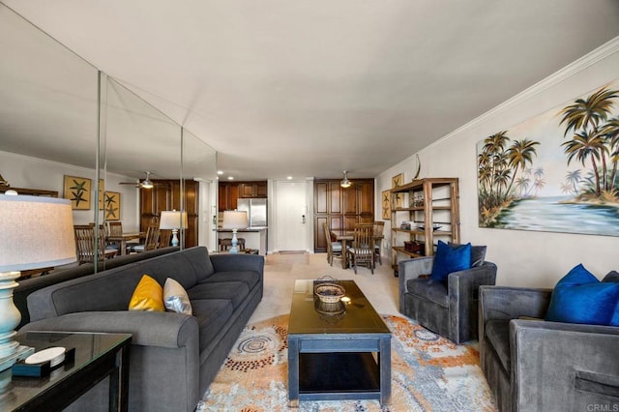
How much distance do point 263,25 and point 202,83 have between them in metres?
0.91

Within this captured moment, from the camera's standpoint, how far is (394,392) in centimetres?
158

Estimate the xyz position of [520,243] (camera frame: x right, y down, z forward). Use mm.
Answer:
(2070, 365, 2324)

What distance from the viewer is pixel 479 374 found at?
1733 millimetres

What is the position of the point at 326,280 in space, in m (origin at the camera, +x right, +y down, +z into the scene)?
(0.19, 0.82, 2.60)

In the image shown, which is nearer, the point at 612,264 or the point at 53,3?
the point at 53,3

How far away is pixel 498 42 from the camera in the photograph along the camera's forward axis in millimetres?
1579

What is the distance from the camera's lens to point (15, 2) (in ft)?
4.23

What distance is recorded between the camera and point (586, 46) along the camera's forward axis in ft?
5.37

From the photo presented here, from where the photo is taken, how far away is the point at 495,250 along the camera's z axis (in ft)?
8.68

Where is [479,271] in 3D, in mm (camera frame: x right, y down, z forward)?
(1582, 608, 2211)

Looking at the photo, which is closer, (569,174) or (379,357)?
(379,357)

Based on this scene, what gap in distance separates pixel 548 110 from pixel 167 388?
11.3ft

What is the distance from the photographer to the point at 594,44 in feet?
5.31

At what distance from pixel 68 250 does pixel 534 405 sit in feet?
7.23

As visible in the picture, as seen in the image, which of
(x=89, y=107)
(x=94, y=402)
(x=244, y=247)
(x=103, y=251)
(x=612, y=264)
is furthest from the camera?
(x=244, y=247)

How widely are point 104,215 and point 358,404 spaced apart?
103 inches

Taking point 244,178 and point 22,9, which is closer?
point 22,9

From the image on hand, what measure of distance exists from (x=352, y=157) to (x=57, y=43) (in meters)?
4.10

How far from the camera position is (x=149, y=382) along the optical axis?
4.20ft

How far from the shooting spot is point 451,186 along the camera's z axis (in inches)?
132

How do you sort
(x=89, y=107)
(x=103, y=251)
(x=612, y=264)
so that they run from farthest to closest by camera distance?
(x=89, y=107)
(x=103, y=251)
(x=612, y=264)

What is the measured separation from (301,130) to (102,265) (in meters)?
2.55
